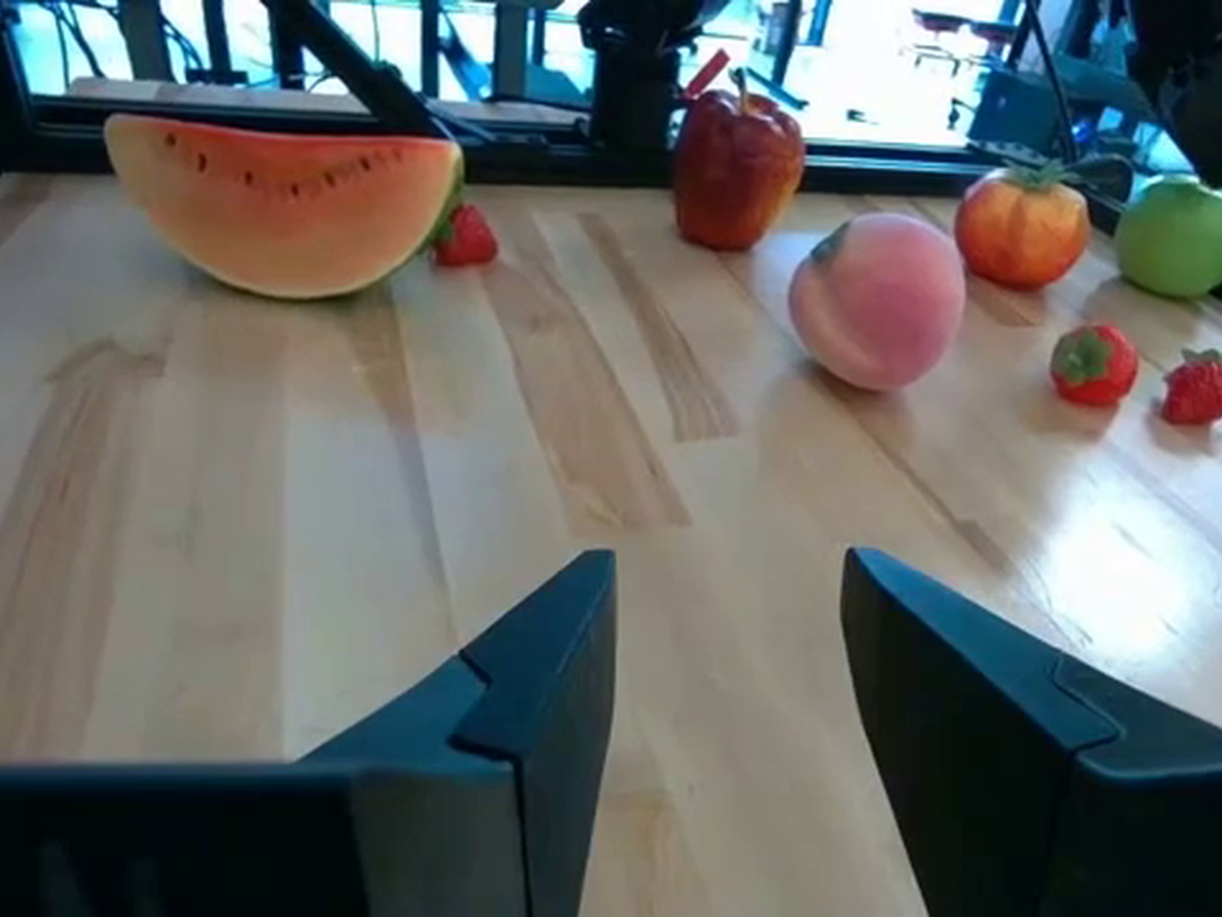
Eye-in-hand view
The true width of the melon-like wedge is 0.068 m.
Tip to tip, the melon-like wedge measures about 0.132 m.
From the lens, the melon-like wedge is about 0.351 m away.
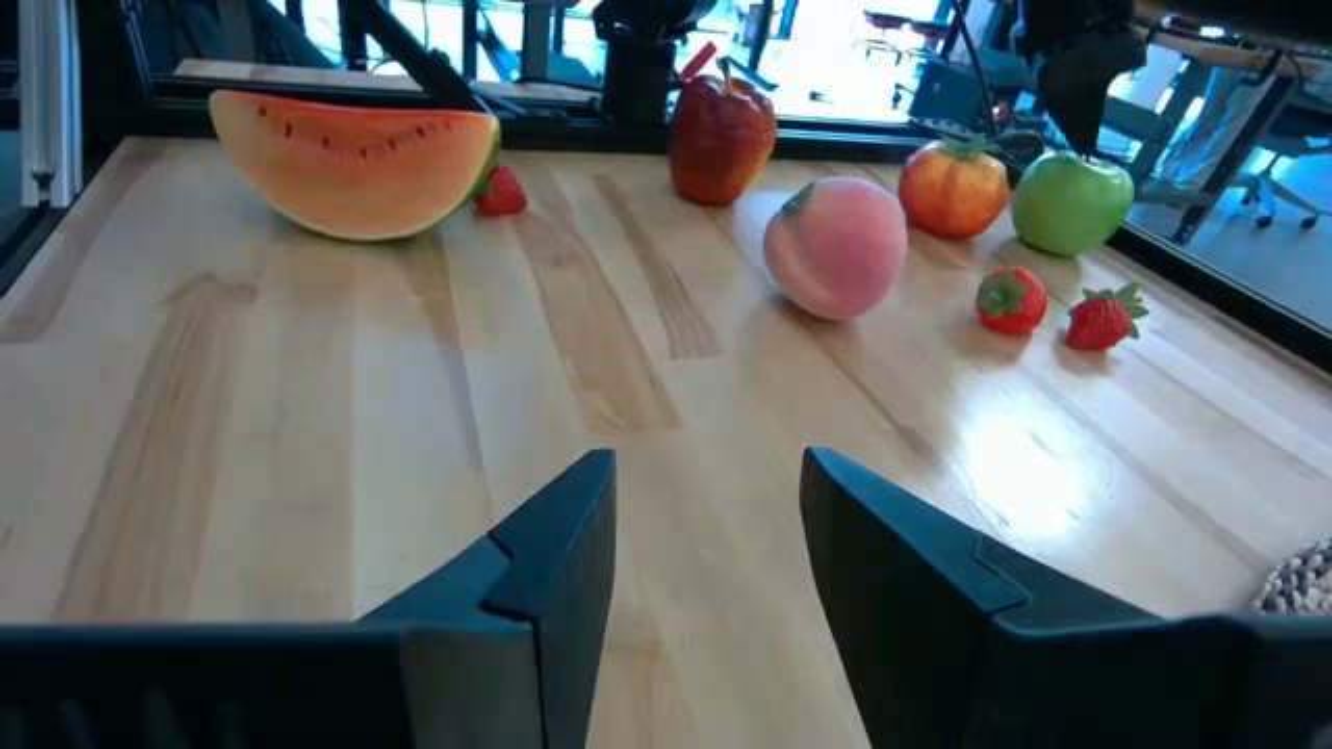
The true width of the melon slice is 0.068 m.
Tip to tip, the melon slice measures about 0.131 m.
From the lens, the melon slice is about 0.354 m away.
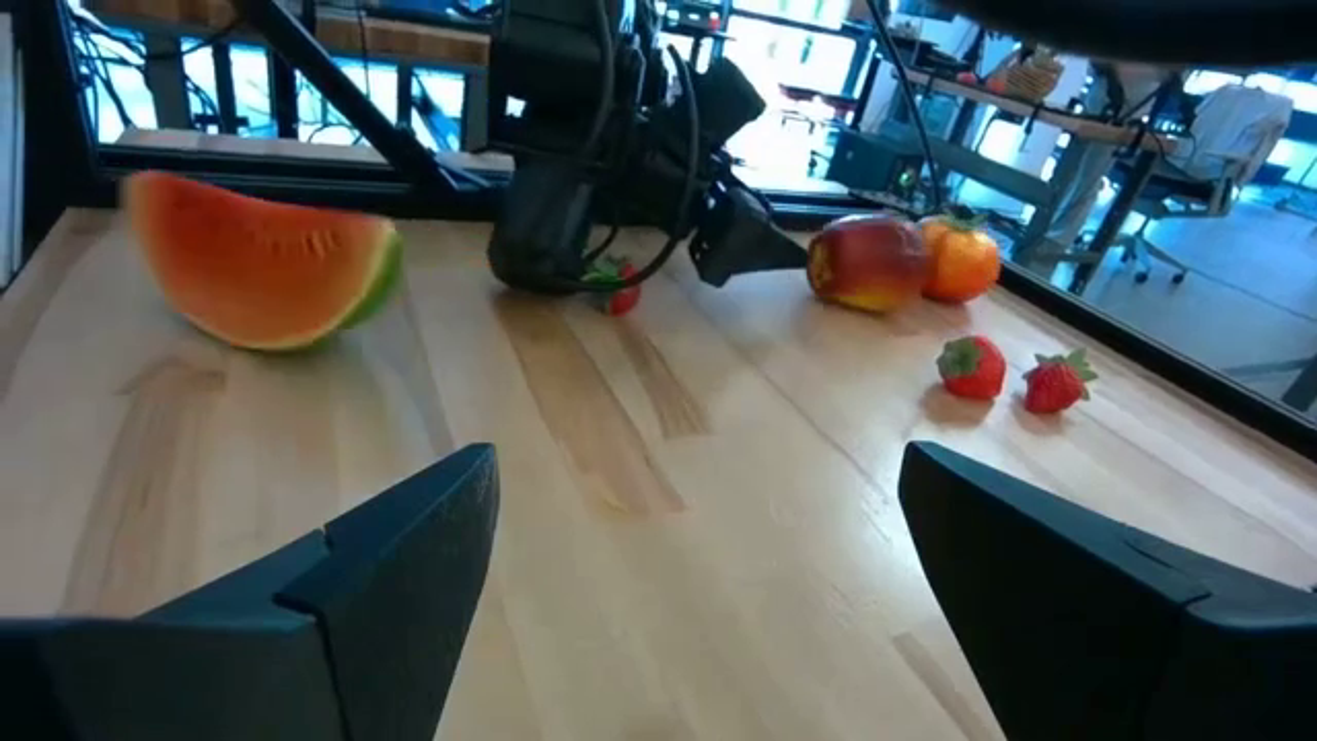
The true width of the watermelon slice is 0.070 m.
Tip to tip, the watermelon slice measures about 0.108 m.
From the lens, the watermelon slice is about 0.300 m away.
